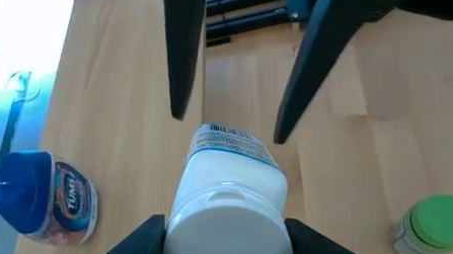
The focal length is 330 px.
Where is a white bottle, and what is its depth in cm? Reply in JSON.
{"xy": [228, 246], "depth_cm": 8.7}
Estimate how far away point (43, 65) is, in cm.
203.1
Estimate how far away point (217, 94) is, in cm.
50.7
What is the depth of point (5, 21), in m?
2.362
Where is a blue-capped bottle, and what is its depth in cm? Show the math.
Position in the image: (43, 195)
Endpoints: (36, 240), (55, 155)
Size in the image = sqrt((55 - 36)**2 + (240 - 155)**2) = 87 px
Actual size ~ 6.9 cm
Distance = focal length * actual size / size in the image = 330 * 6.9 / 87 = 26.2 cm
